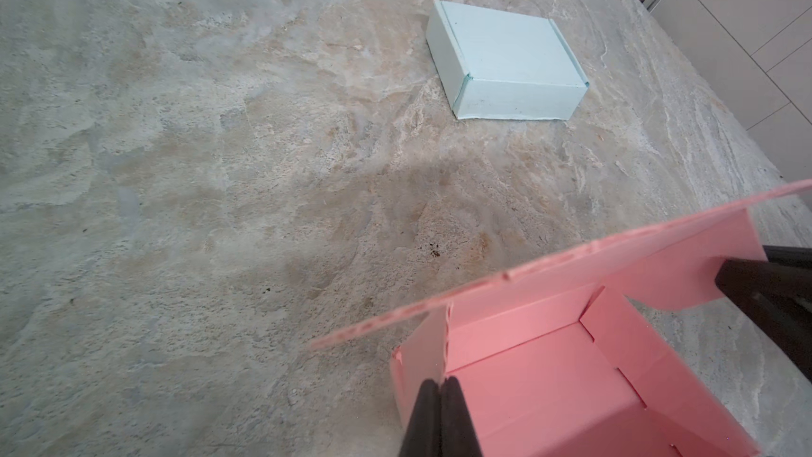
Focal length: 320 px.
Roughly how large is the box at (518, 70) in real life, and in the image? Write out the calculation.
Physical size ~ 17.1 cm
Opposite edges: (432, 57), (588, 81)
Size in pixels = sqrt((588 - 432)**2 + (81 - 57)**2) = 158 px
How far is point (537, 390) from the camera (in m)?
0.21
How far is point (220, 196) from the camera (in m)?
0.21
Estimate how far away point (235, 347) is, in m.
0.18
